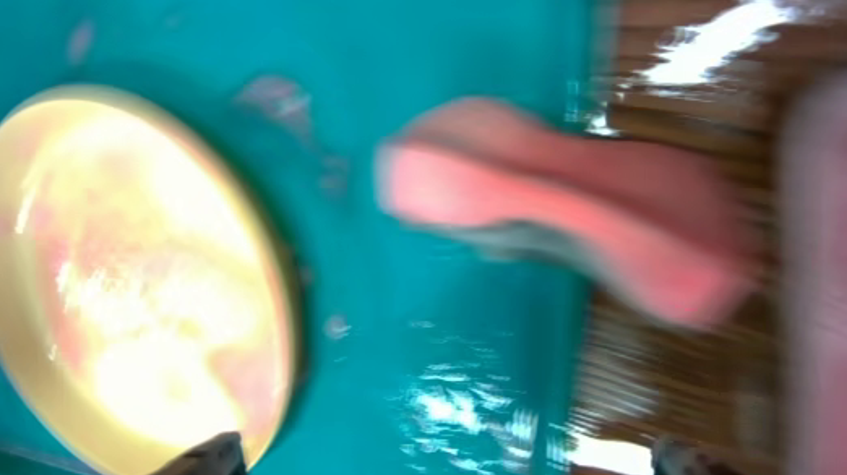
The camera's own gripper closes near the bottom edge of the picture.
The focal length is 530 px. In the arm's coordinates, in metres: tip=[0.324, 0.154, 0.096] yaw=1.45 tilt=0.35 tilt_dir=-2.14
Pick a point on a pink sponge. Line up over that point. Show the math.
Pink sponge: pixel (615, 205)
Spot straight below the gripper: (538, 292)
Error right in the picture ≈ 0.024 m
Error up in the picture ≈ 0.036 m
Picture right, in the arm's axes = (cos(yaw), sin(yaw)) = (cos(1.45), sin(1.45)) = (0.121, 0.993)
Picture up, in the arm's axes = (-sin(yaw), cos(yaw)) = (-0.993, 0.121)
Move = error right × picture right + error up × picture up = 0.024 × (0.121, 0.993) + 0.036 × (-0.993, 0.121) = (-0.033, 0.028) m
Goal = tip + move = (0.324, 0.154) + (-0.033, 0.028) = (0.291, 0.182) m
Distance to move = √((-0.033)² + 0.028²) = 0.043 m
Lined up already (within 0.02 m)? 0.043 ≥ 0.02, so no
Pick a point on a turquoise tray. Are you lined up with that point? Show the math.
Turquoise tray: pixel (409, 472)
Spot straight below the gripper: (538, 292)
Error right in the picture ≈ -0.052 m
Error up in the picture ≈ -0.089 m
Picture right, in the arm's axes = (cos(yaw), sin(yaw)) = (cos(1.45), sin(1.45)) = (0.121, 0.993)
Picture up, in the arm's axes = (-sin(yaw), cos(yaw)) = (-0.993, 0.121)
Move = error right × picture right + error up × picture up = -0.052 × (0.121, 0.993) + (-0.089) × (-0.993, 0.121) = (0.082, -0.062) m
Goal = tip + move = (0.324, 0.154) + (0.082, -0.062) = (0.406, 0.092) m
Distance to move = √(0.082² + (-0.062)²) = 0.103 m
Lined up (within 0.02 m)? 0.103 ≥ 0.02, so no
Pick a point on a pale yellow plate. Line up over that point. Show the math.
Pale yellow plate: pixel (132, 281)
Spot straight below the gripper: (538, 292)
Error right in the picture ≈ -0.194 m
Error up in the picture ≈ -0.015 m, ignoring height (the point only appears above the landing spot because of the viewpoint)
Picture right, in the arm's axes = (cos(yaw), sin(yaw)) = (cos(1.45), sin(1.45)) = (0.121, 0.993)
Picture up, in the arm's axes = (-sin(yaw), cos(yaw)) = (-0.993, 0.121)
Move = error right × picture right + error up × picture up = -0.194 × (0.121, 0.993) + (-0.015) × (-0.993, 0.121) = (-0.009, -0.194) m
Goal = tip + move = (0.324, 0.154) + (-0.009, -0.194) = (0.315, -0.040) m
Distance to move = √((-0.009)² + (-0.194)²) = 0.194 m
Lined up already (within 0.02 m)? 0.194 ≥ 0.02, so no
